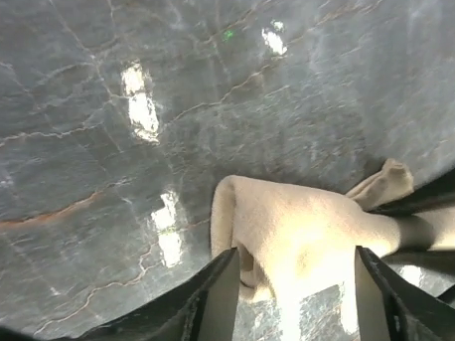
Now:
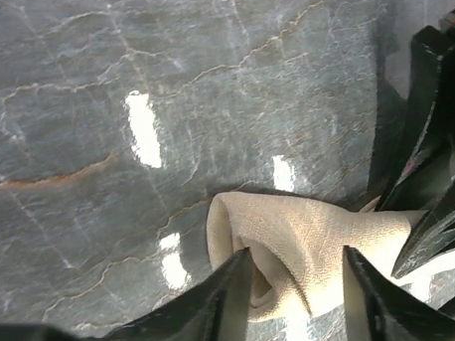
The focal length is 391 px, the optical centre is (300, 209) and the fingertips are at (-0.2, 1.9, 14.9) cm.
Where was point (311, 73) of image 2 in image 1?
[292, 104]
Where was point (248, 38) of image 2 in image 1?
[229, 76]
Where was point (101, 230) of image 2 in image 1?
[86, 259]
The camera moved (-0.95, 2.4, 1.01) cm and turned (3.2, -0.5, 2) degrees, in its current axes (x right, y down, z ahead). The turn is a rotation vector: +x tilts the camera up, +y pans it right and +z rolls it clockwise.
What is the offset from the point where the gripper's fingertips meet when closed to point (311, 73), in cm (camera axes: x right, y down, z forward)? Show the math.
Match in image 1: (292, 104)
Lens distortion: small
With the camera's turn undone = (292, 104) rotated by (-3.2, 0.5, -2) degrees = (292, 127)
Parallax in y = 127 - 73 = 54 px
Pixels from centre = 127 - 209 = -82 px
Depth = (focal length * move down - pixels from centre * move ahead) / parallax = (391 * 2.4 - (-82) * 1.01) / 54 = (938.4 - (-82.82)) / 54 = 1021.22 / 54 = 18.9 cm
Right of the camera = (x - centre x) * depth / focal length = (311 - 300) * 18.9 / 391 = 0.5 cm
Down from the camera = (y - centre y) * depth / focal length = (73 - 209) * 18.9 / 391 = -6.6 cm
From the fingertips = (right, down, depth) - fingertips = (0.5, -6.6, 18.9) - (-0.2, 1.9, 14.9) = (0.7, -8.5, 4.0) cm
Between the fingers? no
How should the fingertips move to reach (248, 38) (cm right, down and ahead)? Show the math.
Match in image 1: (229, 76)
Lens distortion: small
With the camera's turn undone = (229, 76) rotated by (-3.2, 0.5, -2) degrees = (230, 103)
Parallax in y = 103 - 38 = 65 px
Pixels from centre = 103 - 209 = -106 px
Depth = (focal length * move down - pixels from centre * move ahead) / parallax = (391 * 2.4 - (-106) * 1.01) / 65 = (938.4 - (-107.06)) / 65 = 1045.46 / 65 = 16.1 cm
Right of the camera = (x - centre x) * depth / focal length = (248 - 300) * 16.1 / 391 = -2.1 cm
Down from the camera = (y - centre y) * depth / focal length = (38 - 209) * 16.1 / 391 = -7.0 cm
From the fingertips = (right, down, depth) - fingertips = (-2.1, -7.0, 16.1) - (-0.2, 1.9, 14.9) = (-1.9, -8.9, 1.2) cm
Between the fingers? no
